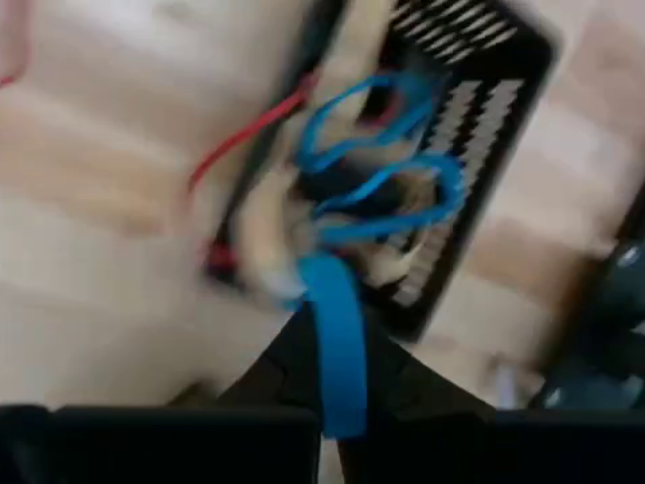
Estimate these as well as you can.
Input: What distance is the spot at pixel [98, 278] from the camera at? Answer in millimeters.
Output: It's about 203 mm away.
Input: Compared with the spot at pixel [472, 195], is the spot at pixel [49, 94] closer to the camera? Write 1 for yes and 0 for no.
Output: 1
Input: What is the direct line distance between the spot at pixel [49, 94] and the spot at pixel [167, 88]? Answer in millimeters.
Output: I get 50 mm.
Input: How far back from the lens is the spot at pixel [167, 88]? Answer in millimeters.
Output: 194 mm, roughly.
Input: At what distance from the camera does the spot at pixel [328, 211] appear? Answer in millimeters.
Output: Its depth is about 213 mm.
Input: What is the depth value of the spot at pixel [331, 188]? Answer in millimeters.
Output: 206 mm from the camera.
